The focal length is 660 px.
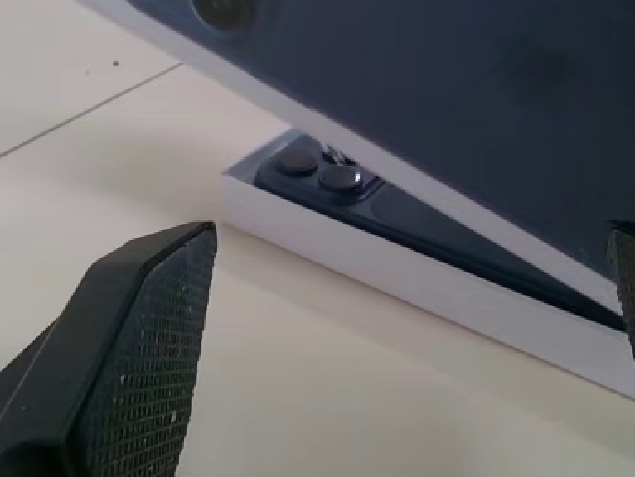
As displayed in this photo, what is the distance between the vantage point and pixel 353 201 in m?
0.22

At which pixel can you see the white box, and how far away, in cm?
(418, 282), 21.3 cm

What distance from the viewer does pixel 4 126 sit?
0.984 feet

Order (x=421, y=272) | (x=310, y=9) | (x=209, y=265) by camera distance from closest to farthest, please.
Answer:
(x=209, y=265) < (x=310, y=9) < (x=421, y=272)

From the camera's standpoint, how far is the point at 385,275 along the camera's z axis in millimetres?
221

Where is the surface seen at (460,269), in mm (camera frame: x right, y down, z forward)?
(43, 9, 198)

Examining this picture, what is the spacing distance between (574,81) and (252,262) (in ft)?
0.47

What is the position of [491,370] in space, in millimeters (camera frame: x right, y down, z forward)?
(54, 41, 203)

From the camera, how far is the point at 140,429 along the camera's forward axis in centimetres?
7.3

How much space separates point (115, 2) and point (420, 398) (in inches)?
5.52

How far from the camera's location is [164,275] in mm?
82

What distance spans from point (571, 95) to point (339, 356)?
0.363 feet

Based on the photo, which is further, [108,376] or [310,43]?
[310,43]

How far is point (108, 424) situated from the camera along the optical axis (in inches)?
2.59

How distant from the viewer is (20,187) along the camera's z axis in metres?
0.26

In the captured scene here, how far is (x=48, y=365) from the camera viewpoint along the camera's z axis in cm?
6.6

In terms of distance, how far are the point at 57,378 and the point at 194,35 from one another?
0.12 meters

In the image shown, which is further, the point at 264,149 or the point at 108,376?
the point at 264,149
